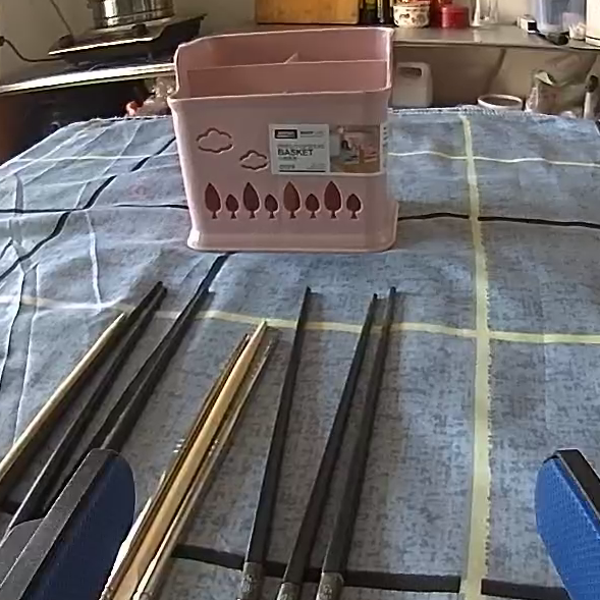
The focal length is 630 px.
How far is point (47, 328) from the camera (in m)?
0.351
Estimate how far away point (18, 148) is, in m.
1.684
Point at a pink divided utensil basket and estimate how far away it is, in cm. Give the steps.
Location: (279, 116)
Edge pixels: (177, 144), (385, 138)
Size in pixels = sqrt((385 - 177)^2 + (144 - 138)^2) = 208 px
Physical size: about 13.8 cm
Depth = focal length * physical size / size in pixels = 630 * 13.8 / 208 = 41.8 cm
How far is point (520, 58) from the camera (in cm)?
164.5
